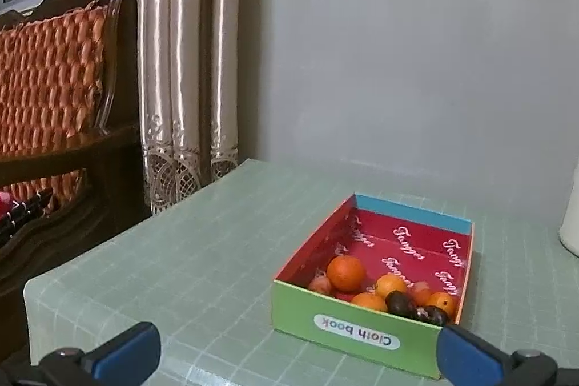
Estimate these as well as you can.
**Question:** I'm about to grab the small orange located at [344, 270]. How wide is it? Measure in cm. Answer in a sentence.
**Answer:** The width of the small orange located at [344, 270] is 4.1 centimetres.

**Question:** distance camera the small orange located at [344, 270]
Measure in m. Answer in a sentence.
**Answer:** The camera is separated from the small orange located at [344, 270] by 0.443 metres.

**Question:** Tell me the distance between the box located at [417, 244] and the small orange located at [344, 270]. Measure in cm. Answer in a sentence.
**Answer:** The vector from the box located at [417, 244] to the small orange located at [344, 270] has a length of 15.3 centimetres.

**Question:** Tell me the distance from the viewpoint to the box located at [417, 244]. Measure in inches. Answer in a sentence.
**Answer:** The distance from the camera to the box located at [417, 244] is 21.6 inches.

